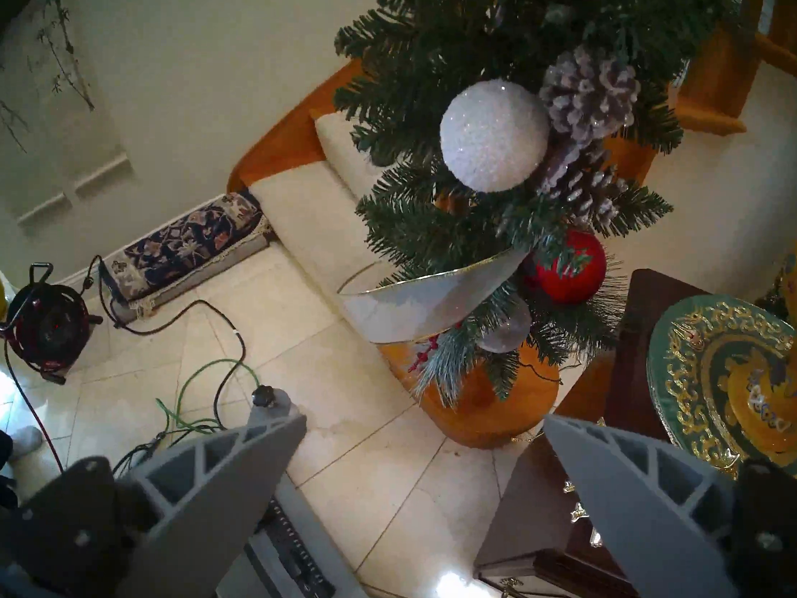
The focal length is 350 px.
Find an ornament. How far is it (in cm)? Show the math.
Pixel: (494, 128)
Edges: (454, 174), (533, 95)
Size in the image = √((533 − 454)² + (174 − 95)²) = 112 px
Physical size ≈ 6.5 cm
Distance = focal length × physical size ÷ size in the image = 350 × 6.5 ÷ 112 = 20.3 cm
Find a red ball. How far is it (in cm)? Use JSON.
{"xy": [571, 287], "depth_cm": 30.4}
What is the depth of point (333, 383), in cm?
105.6
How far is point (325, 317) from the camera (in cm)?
120.8
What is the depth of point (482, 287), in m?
0.304
